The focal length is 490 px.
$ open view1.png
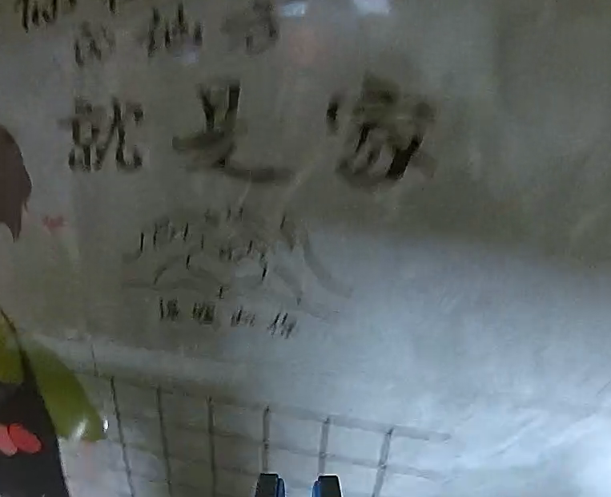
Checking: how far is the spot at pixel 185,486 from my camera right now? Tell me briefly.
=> The spot at pixel 185,486 sits 13.7 in from the camera.
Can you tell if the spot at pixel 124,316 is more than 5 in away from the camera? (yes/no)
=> yes
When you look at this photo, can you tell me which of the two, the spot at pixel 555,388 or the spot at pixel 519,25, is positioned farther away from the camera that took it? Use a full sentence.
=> Between the spot at pixel 555,388 and the spot at pixel 519,25, the greater distance from the camera belongs to the spot at pixel 555,388.
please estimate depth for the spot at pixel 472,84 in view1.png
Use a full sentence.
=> The spot at pixel 472,84 in view1.png has a depth from the camera of 9.4 in.
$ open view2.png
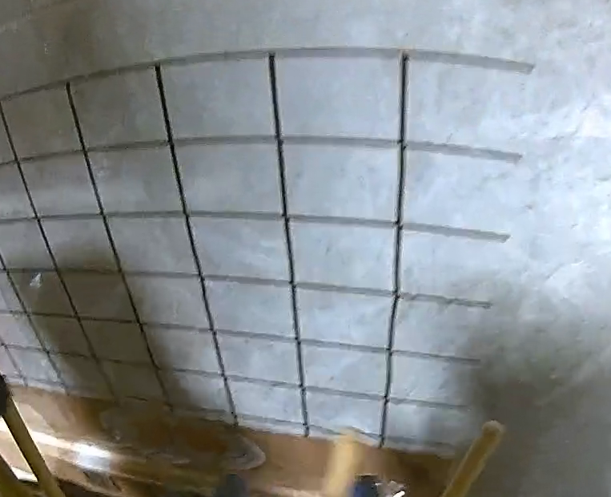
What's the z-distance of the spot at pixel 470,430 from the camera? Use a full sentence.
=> The distance from the camera to the spot at pixel 470,430 is 8.6 in.
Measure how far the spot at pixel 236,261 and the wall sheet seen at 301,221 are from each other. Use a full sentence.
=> The wall sheet seen at 301,221 lies at a distance from the spot at pixel 236,261 of about 1.4 in.
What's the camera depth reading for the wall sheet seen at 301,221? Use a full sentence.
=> Along the camera's viewing axis, the wall sheet seen at 301,221 is 7.2 in out.
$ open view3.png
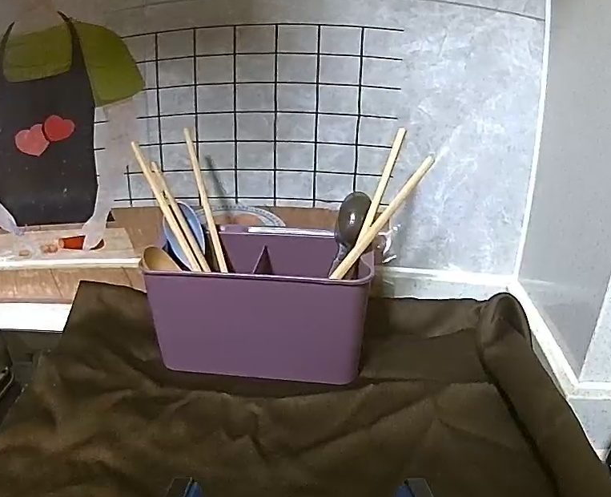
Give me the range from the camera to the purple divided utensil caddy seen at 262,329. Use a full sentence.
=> Looking through the camera, the purple divided utensil caddy seen at 262,329 is about 15.6 in away.
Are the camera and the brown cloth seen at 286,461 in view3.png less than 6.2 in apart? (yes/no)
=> no
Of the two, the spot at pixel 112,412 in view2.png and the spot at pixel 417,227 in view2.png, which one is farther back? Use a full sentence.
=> Between the spot at pixel 417,227 in view2.png and the spot at pixel 112,412 in view2.png, the one that lies farther from the camera is the spot at pixel 112,412 in view2.png.
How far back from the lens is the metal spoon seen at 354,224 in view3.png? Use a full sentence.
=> The camera sees the metal spoon seen at 354,224 in view3.png at a depth of 17.0 in.
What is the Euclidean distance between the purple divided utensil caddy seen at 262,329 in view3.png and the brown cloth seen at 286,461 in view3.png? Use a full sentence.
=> The distance separating the purple divided utensil caddy seen at 262,329 in view3.png and the brown cloth seen at 286,461 in view3.png is roughly 4.4 in.
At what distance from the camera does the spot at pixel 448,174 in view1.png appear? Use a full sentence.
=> The distance between the lens and the spot at pixel 448,174 in view1.png is 9.9 in.
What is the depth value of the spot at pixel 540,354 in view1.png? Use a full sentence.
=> Measured from the camera, the spot at pixel 540,354 in view1.png is 10.2 in away.
